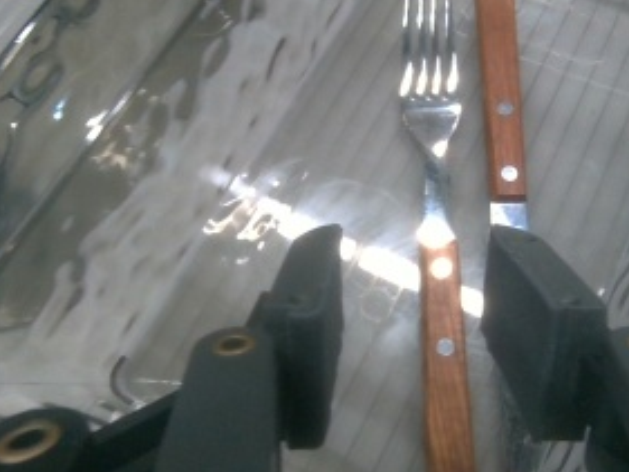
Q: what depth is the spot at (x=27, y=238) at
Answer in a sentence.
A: In this image, the depth of the spot at (x=27, y=238) is roughly 12.4 cm.
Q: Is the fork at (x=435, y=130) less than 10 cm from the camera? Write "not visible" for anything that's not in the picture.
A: no
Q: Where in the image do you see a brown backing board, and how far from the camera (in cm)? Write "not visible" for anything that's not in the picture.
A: not visible
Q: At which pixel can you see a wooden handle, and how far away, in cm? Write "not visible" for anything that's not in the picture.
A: (x=502, y=86), 18.6 cm
